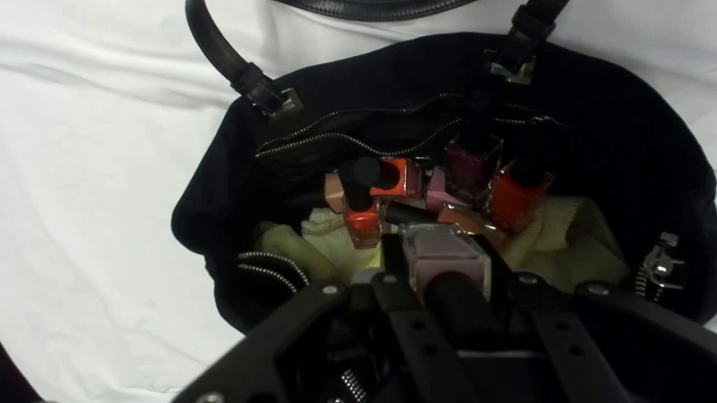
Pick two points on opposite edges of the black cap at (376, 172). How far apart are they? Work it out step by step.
Actual size ≈ 1.7 cm
Opposite edges: (373, 187), (379, 159)
Size in the image = √((379 − 373)² + (187 − 159)²) = 29 px
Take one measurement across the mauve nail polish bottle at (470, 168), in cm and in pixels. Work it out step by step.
Actual size ≈ 3.1 cm
Opposite edges: (445, 165), (496, 172)
Size in the image = √((496 − 445)² + (172 − 165)²) = 51 px
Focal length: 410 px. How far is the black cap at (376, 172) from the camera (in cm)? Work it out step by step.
Distance = focal length × actual size ÷ size in the image = 410 × 1.7 ÷ 29 = 24.0 cm
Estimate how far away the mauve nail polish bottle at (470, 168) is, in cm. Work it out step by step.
Distance = focal length × actual size ÷ size in the image = 410 × 3.1 ÷ 51 = 24.9 cm
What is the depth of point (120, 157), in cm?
38.9
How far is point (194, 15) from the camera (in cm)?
21.0
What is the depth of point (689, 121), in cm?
26.8
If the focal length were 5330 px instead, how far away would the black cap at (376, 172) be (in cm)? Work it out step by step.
Distance = focal length × actual size ÷ size in the image = 5330 × 1.7 ÷ 29 = 312.4 cm
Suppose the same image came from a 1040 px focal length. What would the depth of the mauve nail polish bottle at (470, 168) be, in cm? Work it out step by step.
Distance = focal length × actual size ÷ size in the image = 1040 × 3.1 ÷ 51 = 63.2 cm
